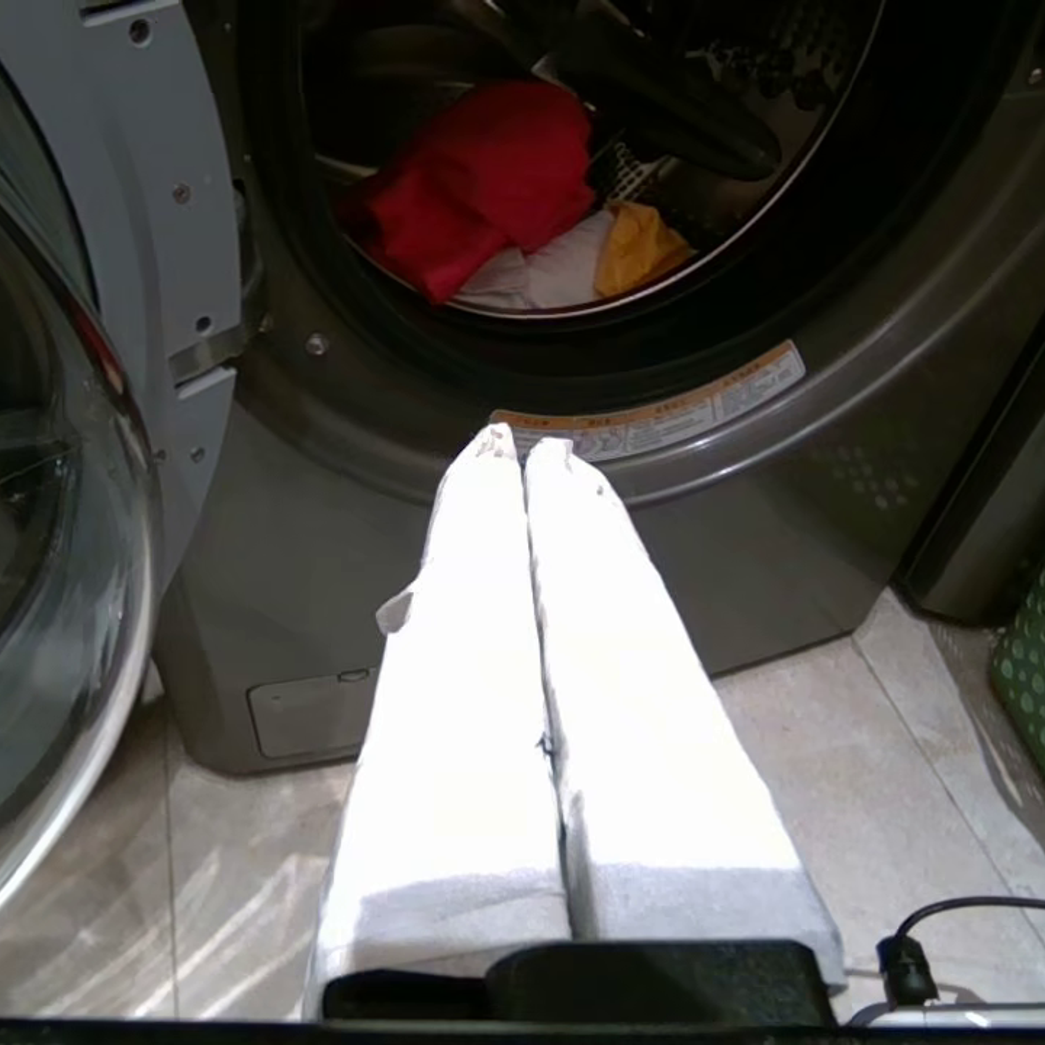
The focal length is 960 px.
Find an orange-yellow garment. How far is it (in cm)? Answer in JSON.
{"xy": [643, 248], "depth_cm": 72.2}
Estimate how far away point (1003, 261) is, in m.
0.608
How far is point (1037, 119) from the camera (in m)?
0.565
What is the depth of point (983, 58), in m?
0.533
